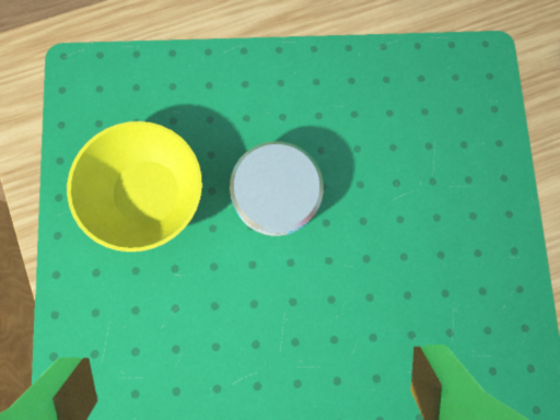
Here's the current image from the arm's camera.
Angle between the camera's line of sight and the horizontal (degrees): 81
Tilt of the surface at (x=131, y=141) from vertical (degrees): 35
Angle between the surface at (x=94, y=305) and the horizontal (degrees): 0
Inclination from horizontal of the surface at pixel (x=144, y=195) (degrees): 0
